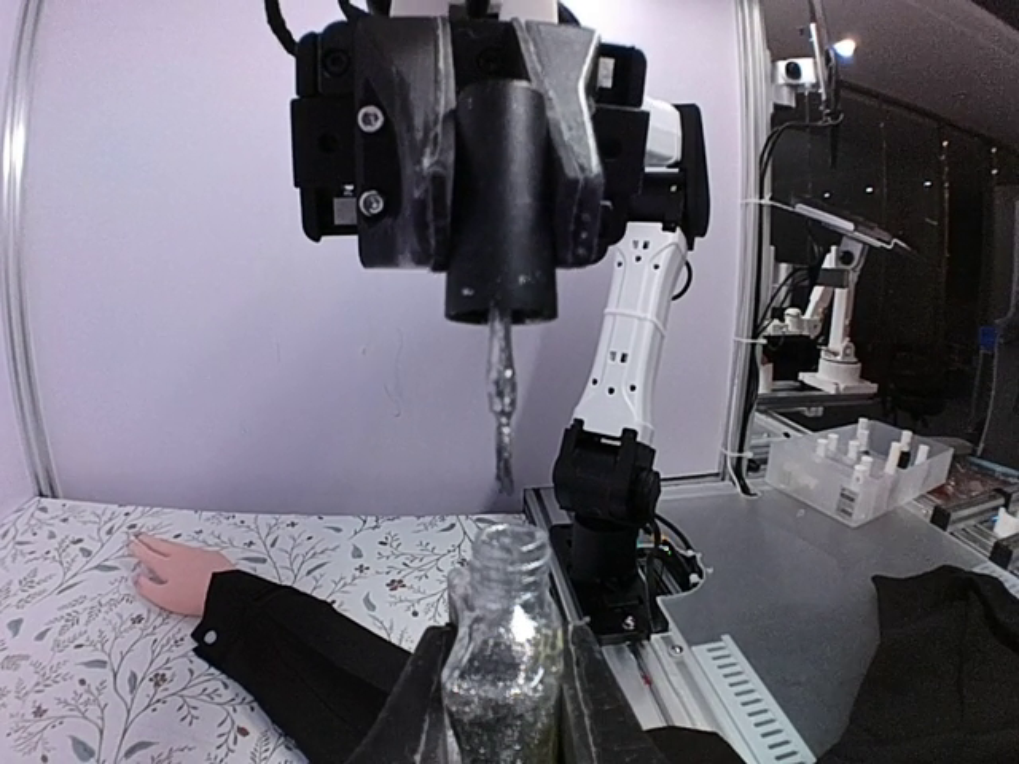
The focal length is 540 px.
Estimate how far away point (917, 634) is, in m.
0.316
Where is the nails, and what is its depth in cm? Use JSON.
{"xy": [140, 549], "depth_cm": 44.3}
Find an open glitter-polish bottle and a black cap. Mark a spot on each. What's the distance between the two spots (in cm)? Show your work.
Open glitter-polish bottle: at (507, 653), depth ≈ 7.1 cm
Black cap: at (502, 209), depth ≈ 7.1 cm
Gap across the image ≈ 6.2 cm
Depth gap = 7.1 − 7.1 = 0.0 cm
Distance = √(gap across the image² + depth gap²) = √(6.2² + 0.0²) = 6.2 cm
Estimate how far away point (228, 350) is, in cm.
62.0
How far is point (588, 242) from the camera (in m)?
0.074
